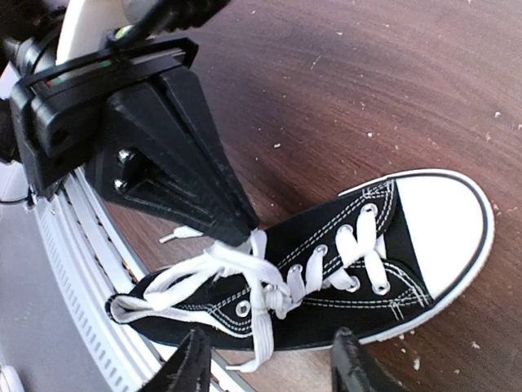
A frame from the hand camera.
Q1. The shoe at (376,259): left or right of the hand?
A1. right

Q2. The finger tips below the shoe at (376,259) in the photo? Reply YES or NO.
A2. YES

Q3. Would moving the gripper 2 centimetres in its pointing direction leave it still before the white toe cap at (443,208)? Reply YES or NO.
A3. YES

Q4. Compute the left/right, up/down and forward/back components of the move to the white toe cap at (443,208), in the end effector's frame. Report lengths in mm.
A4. right by 91 millimetres, up by 30 millimetres, forward by 48 millimetres

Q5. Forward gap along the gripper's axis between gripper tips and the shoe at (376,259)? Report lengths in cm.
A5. around 4.4 centimetres

